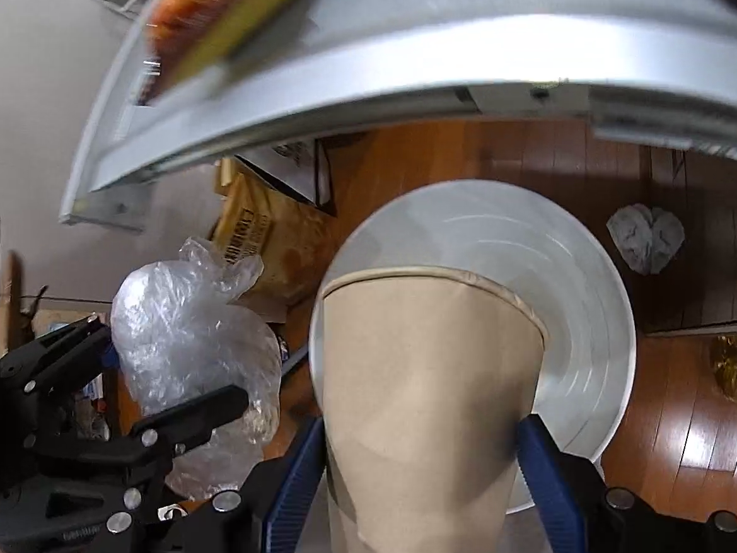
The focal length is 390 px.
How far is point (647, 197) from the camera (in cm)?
66.0
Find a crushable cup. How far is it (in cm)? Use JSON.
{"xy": [424, 429], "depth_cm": 10.3}
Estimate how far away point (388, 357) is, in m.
0.11
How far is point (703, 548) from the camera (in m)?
0.06
